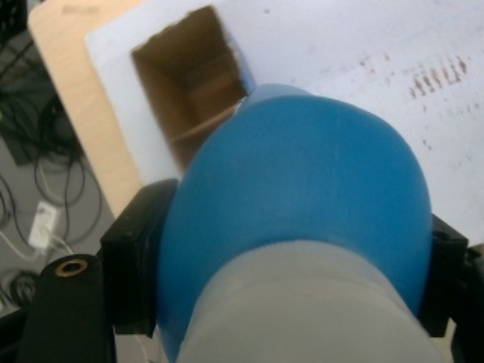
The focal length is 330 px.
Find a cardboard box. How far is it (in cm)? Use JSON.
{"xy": [192, 71], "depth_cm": 49.0}
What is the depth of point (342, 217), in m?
0.07
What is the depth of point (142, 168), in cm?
54.0
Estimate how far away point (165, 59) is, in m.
0.40
